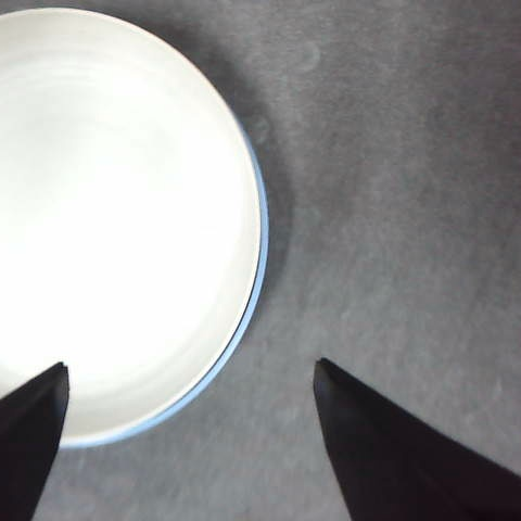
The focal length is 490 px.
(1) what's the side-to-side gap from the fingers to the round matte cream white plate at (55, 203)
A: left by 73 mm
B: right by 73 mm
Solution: A
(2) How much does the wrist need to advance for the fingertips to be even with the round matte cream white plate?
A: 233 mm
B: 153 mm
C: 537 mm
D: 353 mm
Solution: B
